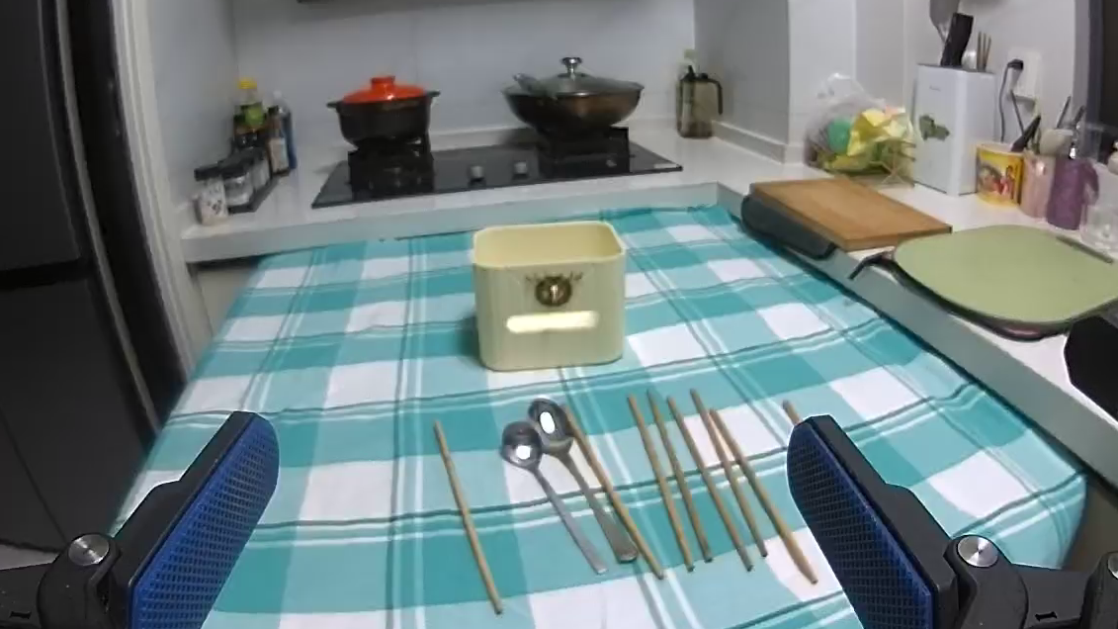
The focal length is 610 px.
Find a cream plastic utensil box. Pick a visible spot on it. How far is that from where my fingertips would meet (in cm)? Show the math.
Where the fingertips would meet: pixel (527, 404), depth ≈ 13.1 cm
Cream plastic utensil box: pixel (547, 284), depth ≈ 61.6 cm
Forward = object depth - fingertip depth = 61.6 - 13.1 = 48.5 cm
Right of the fingertips ≈ 1.9 cm
Down from the fingertips ≈ 0.5 cm
Total distance = √(forward² + right² + down²) = √(48.5² + 1.9² + 0.5²) = 48.5 cm
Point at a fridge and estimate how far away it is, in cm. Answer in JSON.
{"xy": [37, 436], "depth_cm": 98.7}
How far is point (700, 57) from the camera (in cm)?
159.3
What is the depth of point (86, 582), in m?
0.055
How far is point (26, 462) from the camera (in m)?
1.001
